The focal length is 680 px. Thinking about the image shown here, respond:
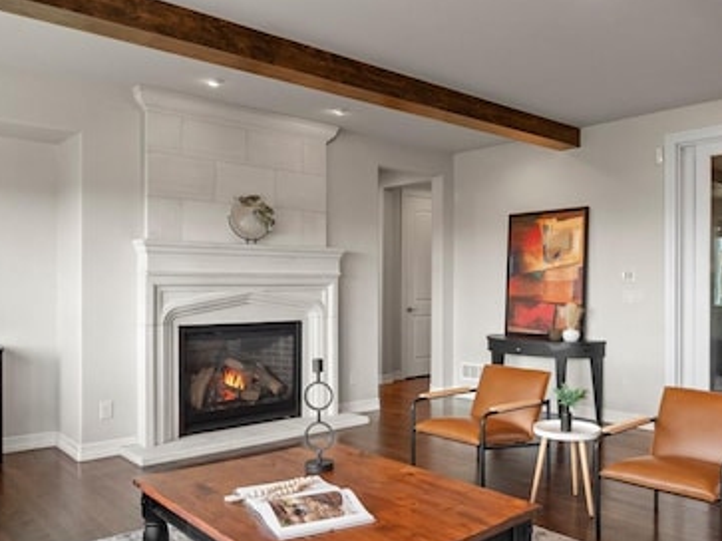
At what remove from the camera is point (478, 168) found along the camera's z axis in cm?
711

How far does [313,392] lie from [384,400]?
1.28 meters

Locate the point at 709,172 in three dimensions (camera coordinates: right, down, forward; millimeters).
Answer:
(2811, -801, 5170)

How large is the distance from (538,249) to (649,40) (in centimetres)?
278

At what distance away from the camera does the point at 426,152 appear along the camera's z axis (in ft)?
23.6

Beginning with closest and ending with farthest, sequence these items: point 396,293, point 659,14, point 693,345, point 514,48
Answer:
point 659,14 → point 514,48 → point 693,345 → point 396,293

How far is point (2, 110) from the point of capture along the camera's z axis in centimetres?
478

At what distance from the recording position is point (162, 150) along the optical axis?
5336mm

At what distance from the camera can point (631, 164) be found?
5.64 m

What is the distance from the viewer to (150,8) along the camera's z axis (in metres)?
3.65

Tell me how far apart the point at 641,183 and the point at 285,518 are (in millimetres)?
4517

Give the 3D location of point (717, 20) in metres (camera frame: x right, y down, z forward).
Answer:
(1.93, -1.36, 3.51)

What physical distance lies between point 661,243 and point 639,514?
8.96 ft

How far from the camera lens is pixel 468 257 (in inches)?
282

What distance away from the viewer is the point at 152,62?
15.1ft

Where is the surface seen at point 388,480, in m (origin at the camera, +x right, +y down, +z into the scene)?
(0.12, 0.84, 2.70)

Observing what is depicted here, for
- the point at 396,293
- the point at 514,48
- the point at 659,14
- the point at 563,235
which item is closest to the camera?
the point at 659,14

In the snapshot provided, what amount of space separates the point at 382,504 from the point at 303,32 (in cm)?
276

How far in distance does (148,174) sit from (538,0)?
10.3ft

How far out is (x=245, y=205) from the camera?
220 inches

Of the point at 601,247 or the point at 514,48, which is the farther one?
the point at 601,247

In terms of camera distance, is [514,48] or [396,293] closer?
[514,48]
